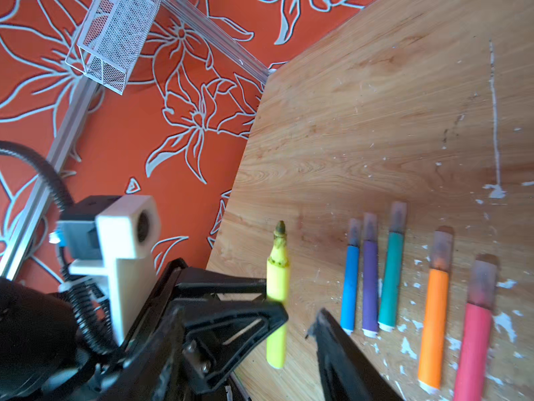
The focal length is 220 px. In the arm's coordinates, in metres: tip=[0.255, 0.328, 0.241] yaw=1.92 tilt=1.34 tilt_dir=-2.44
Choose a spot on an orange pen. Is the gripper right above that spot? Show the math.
Orange pen: at (431, 357)
Where the gripper would land: (456, 353)
Gap right in the picture: about -0.018 m
Gap up in the picture: about -0.001 m
Picture right, in the arm's axes = (cos(yaw), sin(yaw)) = (cos(1.92), sin(1.92)) = (-0.342, 0.940)
Picture up, in the arm's axes = (-sin(yaw), cos(yaw)) = (-0.940, -0.342)
Move = gap right * picture right + gap up * picture up = -0.018 * (-0.342, 0.940) + (-0.001) * (-0.940, -0.342) = (0.007, -0.017) m
Goal = tip + move = (0.255, 0.328) + (0.007, -0.017) = (0.262, 0.311) m
Distance to move = sqrt(0.007^2 + (-0.017)^2) = 0.018 m
Lined up (within 0.02 m)? 0.018 < 0.02, so yes
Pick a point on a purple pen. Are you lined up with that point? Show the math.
Purple pen: at (371, 297)
Where the gripper would land: (456, 353)
Gap right in the picture: about -0.055 m
Gap up in the picture: about 0.055 m
Picture right, in the arm's axes = (cos(yaw), sin(yaw)) = (cos(1.92), sin(1.92)) = (-0.342, 0.940)
Picture up, in the arm's axes = (-sin(yaw), cos(yaw)) = (-0.940, -0.342)
Move = gap right * picture right + gap up * picture up = -0.055 * (-0.342, 0.940) + 0.055 * (-0.940, -0.342) = (-0.033, -0.071) m
Goal = tip + move = (0.255, 0.328) + (-0.033, -0.071) = (0.222, 0.257) m
Distance to move = sqrt((-0.033)^2 + (-0.071)^2) = 0.078 m
Lined up (within 0.02 m)? 0.078 >= 0.02, so no
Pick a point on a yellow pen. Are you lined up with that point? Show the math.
Yellow pen: at (277, 274)
Where the gripper would land: (456, 353)
Gap right in the picture: about -0.021 m
Gap up in the picture: about 0.033 m
Picture right, in the arm's axes = (cos(yaw), sin(yaw)) = (cos(1.92), sin(1.92)) = (-0.342, 0.940)
Picture up, in the arm's axes = (-sin(yaw), cos(yaw)) = (-0.940, -0.342)
Move = gap right * picture right + gap up * picture up = -0.021 * (-0.342, 0.940) + 0.033 * (-0.940, -0.342) = (-0.024, -0.031) m
Goal = tip + move = (0.255, 0.328) + (-0.024, -0.031) = (0.231, 0.297) m
Distance to move = sqrt((-0.024)^2 + (-0.031)^2) = 0.039 m
Lined up (within 0.02 m)? 0.039 >= 0.02, so no
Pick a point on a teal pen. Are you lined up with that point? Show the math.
Teal pen: at (400, 208)
Where the gripper would land: (456, 353)
Gap right in the picture: about 0.013 m (measured in the arm's xy plane; from this camera angle, the point appears left of the landing spot)
Gap up in the picture: about 0.134 m
Picture right, in the arm's axes = (cos(yaw), sin(yaw)) = (cos(1.92), sin(1.92)) = (-0.342, 0.940)
Picture up, in the arm's axes = (-sin(yaw), cos(yaw)) = (-0.940, -0.342)
Move = gap right * picture right + gap up * picture up = 0.013 * (-0.342, 0.940) + 0.134 * (-0.940, -0.342) = (-0.130, -0.034) m
Goal = tip + move = (0.255, 0.328) + (-0.130, -0.034) = (0.125, 0.294) m
Distance to move = sqrt((-0.130)^2 + (-0.034)^2) = 0.134 m
Lined up (within 0.02 m)? 0.134 >= 0.02, so no
